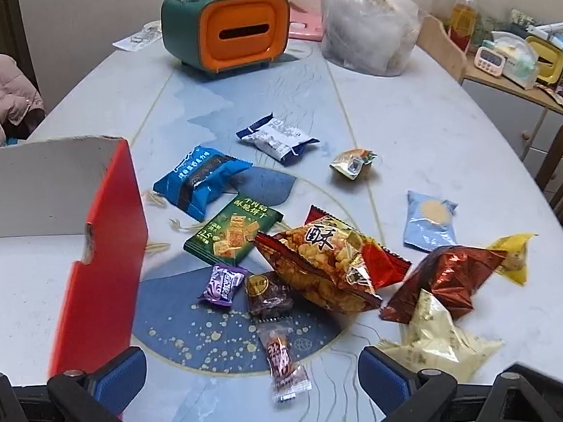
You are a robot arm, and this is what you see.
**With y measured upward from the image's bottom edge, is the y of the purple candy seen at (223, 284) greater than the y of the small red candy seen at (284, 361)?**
yes

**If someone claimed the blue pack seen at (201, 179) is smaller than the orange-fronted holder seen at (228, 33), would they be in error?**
no

